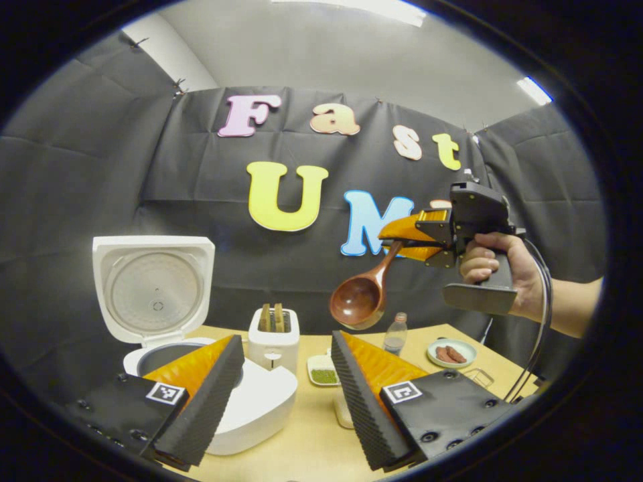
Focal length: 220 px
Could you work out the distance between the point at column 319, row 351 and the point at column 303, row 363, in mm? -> Roughly 104 mm
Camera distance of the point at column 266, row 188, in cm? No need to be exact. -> Roughly 90 cm
